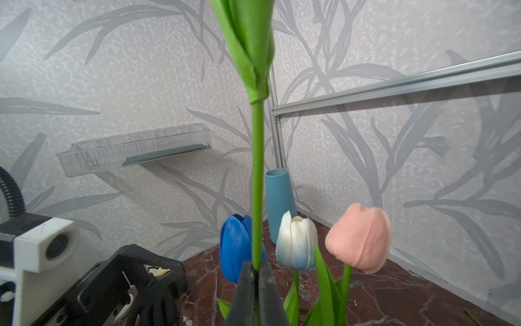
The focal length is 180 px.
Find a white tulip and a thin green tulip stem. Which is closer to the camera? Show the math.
White tulip: pixel (297, 241), depth ≈ 15.2 cm
Thin green tulip stem: pixel (257, 107), depth ≈ 7.0 cm
Compare the depths: 7.0 < 15.2
Answer: thin green tulip stem
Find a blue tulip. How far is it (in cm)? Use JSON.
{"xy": [236, 230], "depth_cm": 12.5}
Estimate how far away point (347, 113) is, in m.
0.51
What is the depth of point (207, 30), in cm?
62.3
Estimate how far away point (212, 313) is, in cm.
41.4
